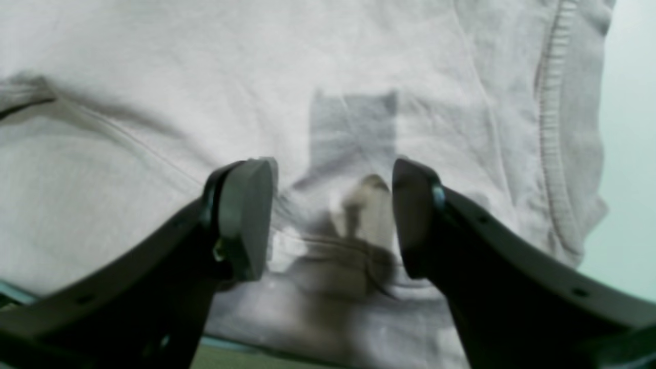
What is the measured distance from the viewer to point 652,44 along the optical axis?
0.457 ft

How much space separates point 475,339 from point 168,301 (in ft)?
0.248

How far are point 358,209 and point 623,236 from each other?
147 millimetres

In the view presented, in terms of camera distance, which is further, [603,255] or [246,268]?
[603,255]

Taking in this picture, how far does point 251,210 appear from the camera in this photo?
0.089 m

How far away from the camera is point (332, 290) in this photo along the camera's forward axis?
0.143m

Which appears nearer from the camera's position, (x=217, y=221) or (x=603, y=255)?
(x=217, y=221)

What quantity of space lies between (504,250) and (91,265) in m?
0.176

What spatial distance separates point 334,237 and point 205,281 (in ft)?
0.237

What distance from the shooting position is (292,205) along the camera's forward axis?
0.467 ft

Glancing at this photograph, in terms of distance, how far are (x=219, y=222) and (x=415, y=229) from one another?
0.060 meters

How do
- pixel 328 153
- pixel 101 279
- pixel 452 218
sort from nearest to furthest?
pixel 101 279 → pixel 452 218 → pixel 328 153

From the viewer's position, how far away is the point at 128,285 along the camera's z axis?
0.055 metres

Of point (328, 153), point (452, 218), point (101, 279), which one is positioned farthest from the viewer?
point (328, 153)

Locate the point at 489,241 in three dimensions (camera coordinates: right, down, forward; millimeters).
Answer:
(37, 13, 64)

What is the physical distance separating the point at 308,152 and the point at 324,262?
56mm

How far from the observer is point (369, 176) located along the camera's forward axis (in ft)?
0.477

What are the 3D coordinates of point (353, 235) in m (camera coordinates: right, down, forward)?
(0.012, 0.026, 0.142)

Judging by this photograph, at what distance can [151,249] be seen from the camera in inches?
2.60

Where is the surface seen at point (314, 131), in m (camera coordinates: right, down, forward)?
(-0.007, -0.027, 0.142)

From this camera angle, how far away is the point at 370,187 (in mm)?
145

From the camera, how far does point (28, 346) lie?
0.132 ft

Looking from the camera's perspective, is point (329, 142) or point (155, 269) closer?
point (155, 269)
